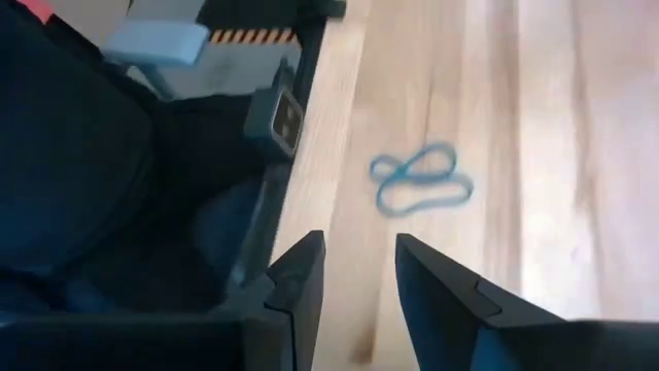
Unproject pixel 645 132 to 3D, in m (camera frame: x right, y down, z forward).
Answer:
(0.229, -0.041, 0.241)

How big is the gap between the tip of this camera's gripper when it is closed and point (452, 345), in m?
0.046

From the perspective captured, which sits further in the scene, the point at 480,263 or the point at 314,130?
the point at 314,130

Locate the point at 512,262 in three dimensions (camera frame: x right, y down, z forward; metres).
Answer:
(0.126, 0.051, 0.230)

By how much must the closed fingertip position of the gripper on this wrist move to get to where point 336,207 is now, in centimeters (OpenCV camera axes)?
(-0.6, -0.3, 16.5)

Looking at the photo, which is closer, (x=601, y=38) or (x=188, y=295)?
(x=601, y=38)

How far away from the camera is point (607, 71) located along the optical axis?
0.264m

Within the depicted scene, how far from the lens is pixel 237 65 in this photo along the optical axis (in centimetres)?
150.0

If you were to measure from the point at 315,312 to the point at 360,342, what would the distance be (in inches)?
6.49

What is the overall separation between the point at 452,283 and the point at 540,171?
22.3cm

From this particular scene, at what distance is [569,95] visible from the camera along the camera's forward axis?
0.865 feet

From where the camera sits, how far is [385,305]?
23.8 centimetres

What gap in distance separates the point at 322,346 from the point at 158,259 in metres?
0.489

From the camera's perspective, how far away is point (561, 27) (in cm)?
28.8

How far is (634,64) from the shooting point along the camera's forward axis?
26.1cm

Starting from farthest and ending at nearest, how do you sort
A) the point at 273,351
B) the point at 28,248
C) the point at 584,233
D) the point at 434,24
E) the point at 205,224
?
the point at 205,224
the point at 28,248
the point at 434,24
the point at 584,233
the point at 273,351

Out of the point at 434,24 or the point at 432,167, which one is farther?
the point at 434,24

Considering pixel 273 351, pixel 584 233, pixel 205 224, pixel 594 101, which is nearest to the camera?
pixel 273 351

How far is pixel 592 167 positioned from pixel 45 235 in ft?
2.350

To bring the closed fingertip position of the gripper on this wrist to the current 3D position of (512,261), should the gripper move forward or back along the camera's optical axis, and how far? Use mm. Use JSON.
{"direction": "forward", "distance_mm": 121}

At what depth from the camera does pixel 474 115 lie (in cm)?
27.6

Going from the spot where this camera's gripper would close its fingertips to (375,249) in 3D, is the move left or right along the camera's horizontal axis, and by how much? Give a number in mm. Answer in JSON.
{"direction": "right", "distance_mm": 23}

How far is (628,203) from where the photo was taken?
0.227 m

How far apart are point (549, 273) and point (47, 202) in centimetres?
65.4

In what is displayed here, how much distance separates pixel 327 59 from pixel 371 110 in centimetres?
7.8

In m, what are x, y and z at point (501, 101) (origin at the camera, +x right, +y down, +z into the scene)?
(0.142, -0.072, 0.275)

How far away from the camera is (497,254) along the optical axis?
23.4 centimetres
